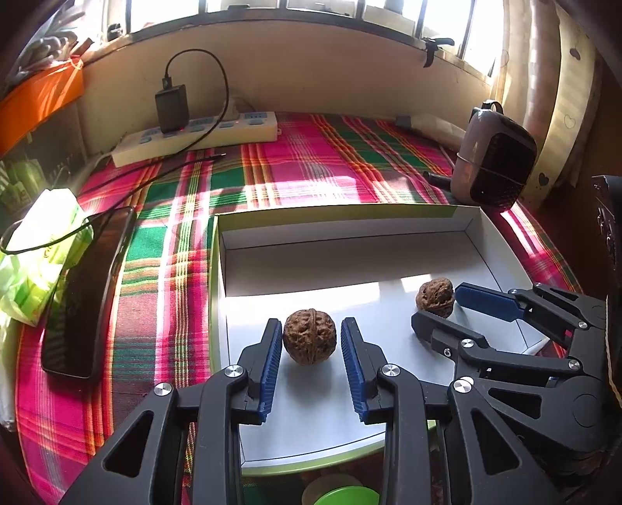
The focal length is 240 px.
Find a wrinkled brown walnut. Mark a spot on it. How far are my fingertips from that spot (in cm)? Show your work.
Where the fingertips would meet: at (310, 326), depth: about 13.1 cm
Wrinkled brown walnut: at (310, 333), depth: about 11.5 cm
Ahead = object depth - fingertip depth = 11.5 - 13.1 = -1.6 cm
Right of the fingertips: about 0.0 cm
Down from the fingertips: about 0.0 cm
Distance = sqrt(ahead^2 + right^2 + down^2) = sqrt((-1.6)^2 + 0.0^2 + 0.0^2) = 1.6 cm
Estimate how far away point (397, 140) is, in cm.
36.9
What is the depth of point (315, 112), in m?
0.400
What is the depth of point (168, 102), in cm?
22.5
